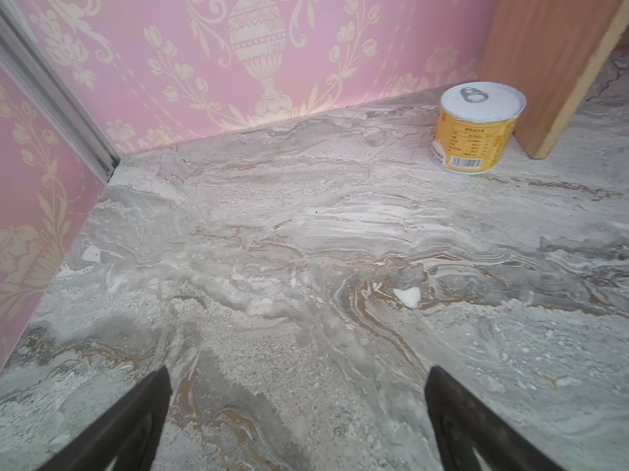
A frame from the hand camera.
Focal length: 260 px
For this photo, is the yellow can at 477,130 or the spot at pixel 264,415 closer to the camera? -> The spot at pixel 264,415 is nearer.
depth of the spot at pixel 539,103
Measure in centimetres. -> I'd estimate 29.4 cm.
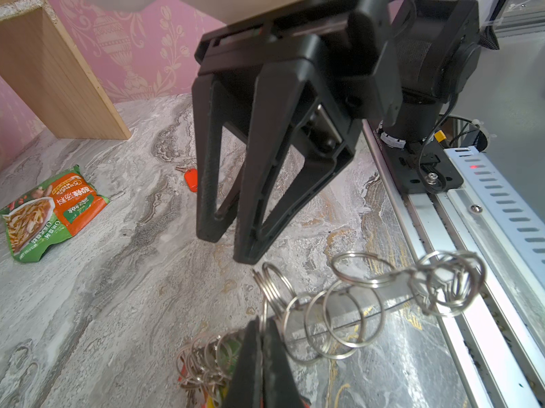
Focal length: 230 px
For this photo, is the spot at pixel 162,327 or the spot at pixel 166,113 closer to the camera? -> The spot at pixel 162,327 is nearer.
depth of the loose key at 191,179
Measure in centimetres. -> I'd estimate 34.7 cm.
